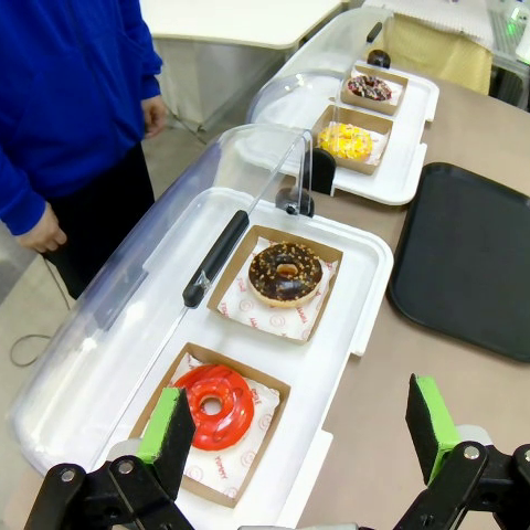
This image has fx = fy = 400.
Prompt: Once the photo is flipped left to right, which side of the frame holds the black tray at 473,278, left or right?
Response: left

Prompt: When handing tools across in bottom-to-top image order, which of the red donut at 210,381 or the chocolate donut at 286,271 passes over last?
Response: the chocolate donut

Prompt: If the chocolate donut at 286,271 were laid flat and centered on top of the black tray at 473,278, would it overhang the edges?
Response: no

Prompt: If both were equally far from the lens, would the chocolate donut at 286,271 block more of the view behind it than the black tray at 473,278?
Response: no

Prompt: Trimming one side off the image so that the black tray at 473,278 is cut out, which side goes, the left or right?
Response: right

